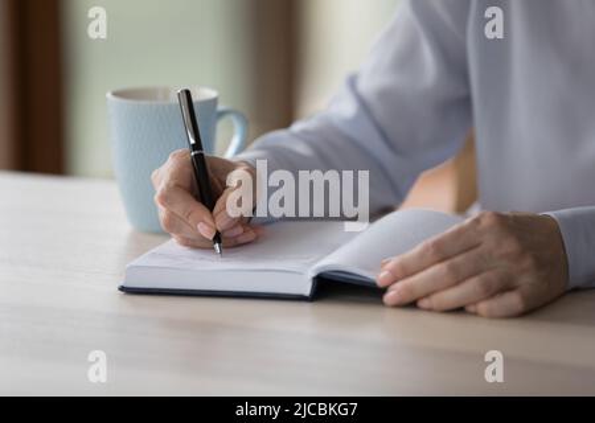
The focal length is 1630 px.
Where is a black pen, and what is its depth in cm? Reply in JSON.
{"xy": [198, 159], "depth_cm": 122.1}
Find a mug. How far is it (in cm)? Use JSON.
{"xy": [158, 140], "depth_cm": 132.2}
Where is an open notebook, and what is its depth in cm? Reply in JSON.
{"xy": [284, 258], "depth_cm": 116.8}
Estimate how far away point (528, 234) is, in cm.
114.8
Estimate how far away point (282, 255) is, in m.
1.177
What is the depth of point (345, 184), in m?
1.424
